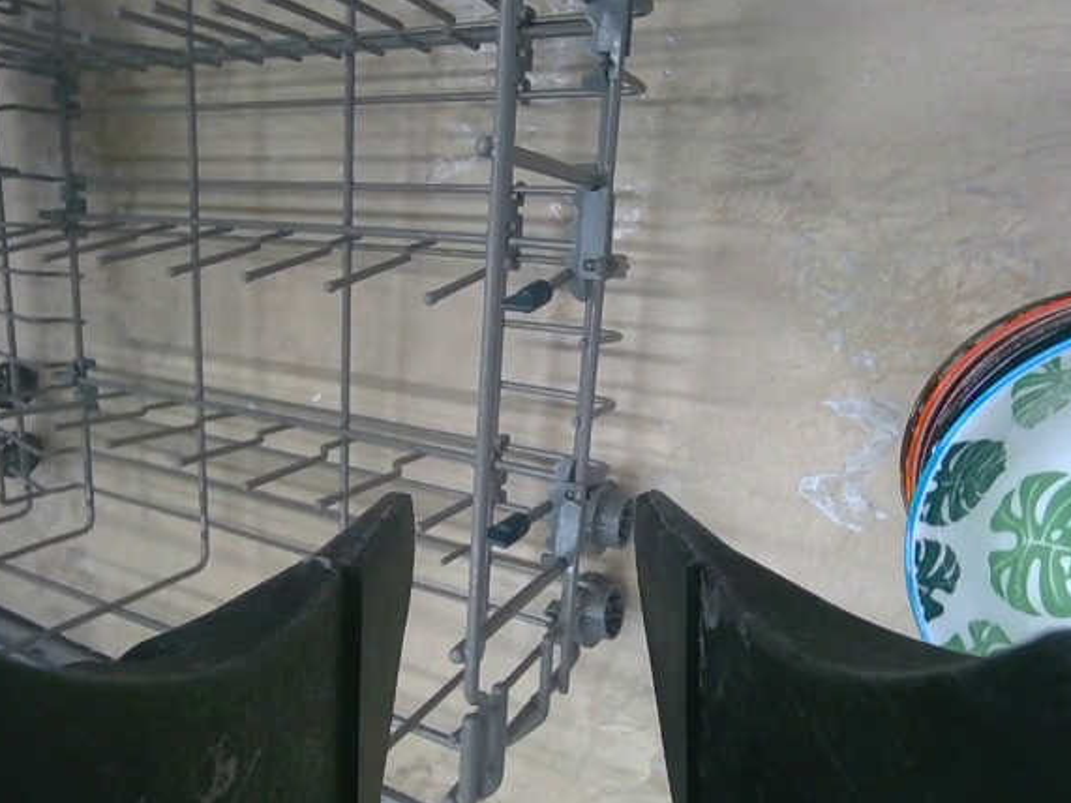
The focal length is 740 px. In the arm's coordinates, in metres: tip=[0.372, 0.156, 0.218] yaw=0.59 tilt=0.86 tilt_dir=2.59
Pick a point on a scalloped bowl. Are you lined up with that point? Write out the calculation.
Scalloped bowl: at (1010, 552)
Where the gripper would land if it went straight down: (728, 405)
Error right in the image ≈ 0.100 m
Error up in the image ≈ -0.030 m
Image right, in the arm's axes = (cos(yaw), sin(yaw)) = (cos(0.59), sin(0.59)) = (0.831, 0.556)
Image up, in the arm's axes = (-sin(yaw), cos(yaw)) = (-0.556, 0.831)
Move = error right * image right + error up * image up = 0.100 * (0.831, 0.556) + (-0.030) * (-0.556, 0.831) = (0.100, 0.031) m
Target = tip + move = (0.372, 0.156) + (0.100, 0.031) = (0.472, 0.187) m
Distance to move = sqrt(0.100^2 + 0.031^2) = 0.105 m
Lined up (within 0.02 m)? 0.105 >= 0.02, so no
